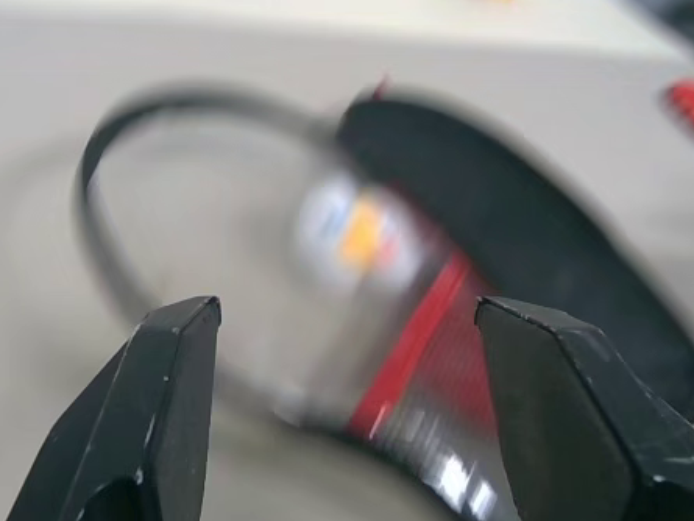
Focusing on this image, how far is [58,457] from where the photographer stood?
0.202ft

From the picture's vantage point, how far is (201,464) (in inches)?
3.19

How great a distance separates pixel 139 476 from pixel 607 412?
1.99 inches

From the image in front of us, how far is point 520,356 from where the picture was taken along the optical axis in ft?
0.299

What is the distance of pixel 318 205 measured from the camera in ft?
1.005

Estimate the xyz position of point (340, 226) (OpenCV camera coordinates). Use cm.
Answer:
(-0.3, -1.6, 29.5)

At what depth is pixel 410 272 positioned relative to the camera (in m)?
0.294

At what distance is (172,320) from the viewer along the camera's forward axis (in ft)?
0.271

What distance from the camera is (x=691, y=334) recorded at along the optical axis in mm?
338

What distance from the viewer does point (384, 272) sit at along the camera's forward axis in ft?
0.958

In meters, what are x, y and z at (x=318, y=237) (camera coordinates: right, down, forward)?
(-0.014, -0.010, 0.294)

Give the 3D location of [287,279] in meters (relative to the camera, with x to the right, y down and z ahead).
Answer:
(-0.027, 0.009, 0.282)

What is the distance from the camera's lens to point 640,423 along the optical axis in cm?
6.9
